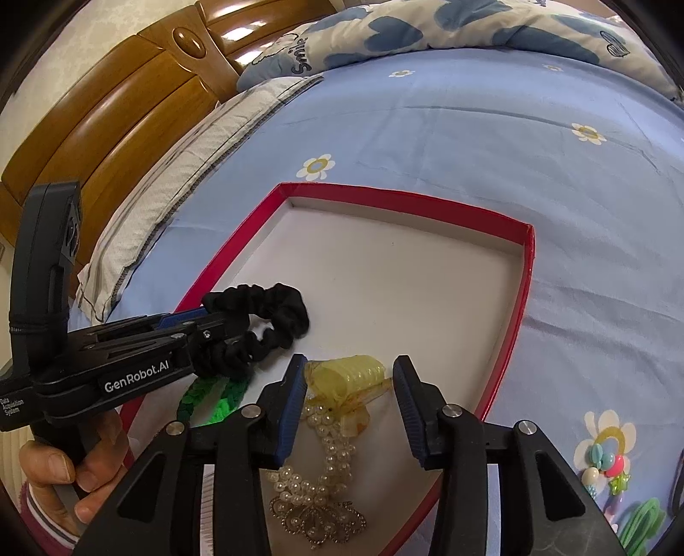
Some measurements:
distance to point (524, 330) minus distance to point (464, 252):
-3.4 centimetres
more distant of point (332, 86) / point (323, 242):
point (332, 86)
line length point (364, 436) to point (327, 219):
16.4 centimetres
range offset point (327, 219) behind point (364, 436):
9.2 centimetres
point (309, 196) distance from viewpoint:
22.1 centimetres
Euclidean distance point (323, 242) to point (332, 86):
46.9 centimetres
